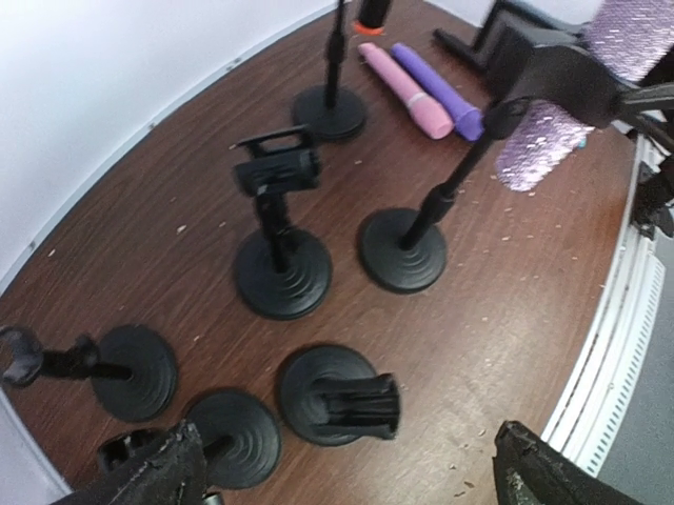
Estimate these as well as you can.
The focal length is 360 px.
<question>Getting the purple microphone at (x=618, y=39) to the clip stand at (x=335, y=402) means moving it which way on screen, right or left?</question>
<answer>left</answer>
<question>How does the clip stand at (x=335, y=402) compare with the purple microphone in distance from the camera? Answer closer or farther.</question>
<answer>farther</answer>
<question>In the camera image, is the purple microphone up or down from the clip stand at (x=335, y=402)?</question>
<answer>up</answer>
